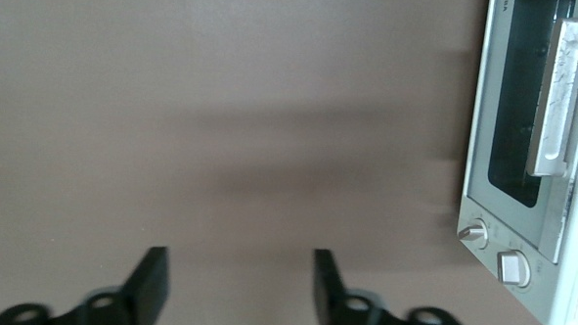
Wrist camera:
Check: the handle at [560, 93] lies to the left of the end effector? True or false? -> False
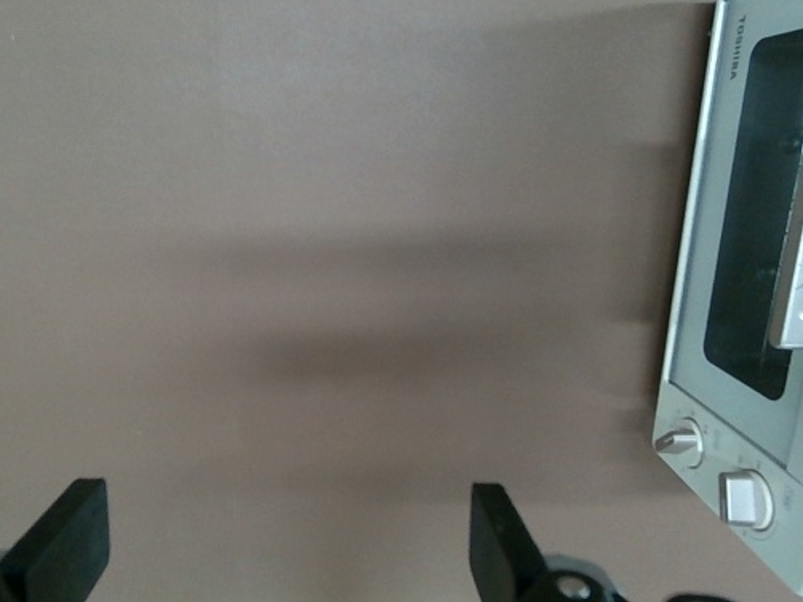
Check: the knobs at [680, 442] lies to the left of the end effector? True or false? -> False
